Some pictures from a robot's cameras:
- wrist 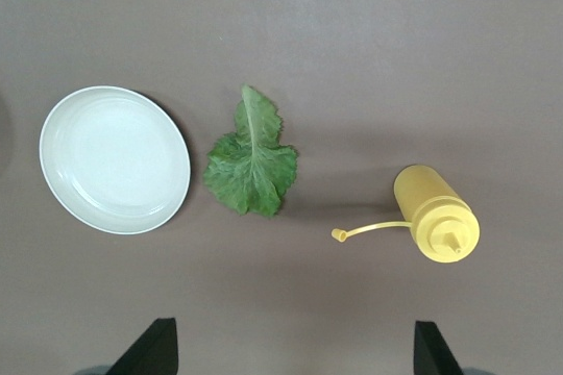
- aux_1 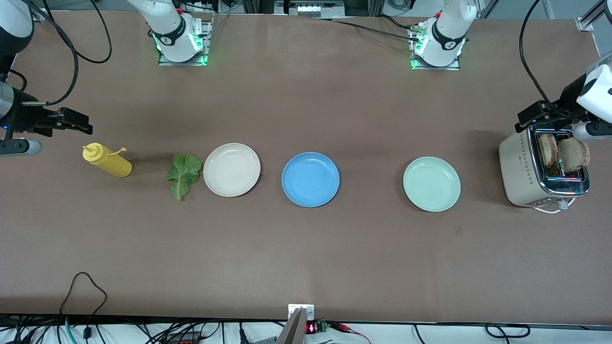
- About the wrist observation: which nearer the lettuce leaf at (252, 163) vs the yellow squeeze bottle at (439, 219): the yellow squeeze bottle
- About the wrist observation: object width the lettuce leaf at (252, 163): 0.111 m
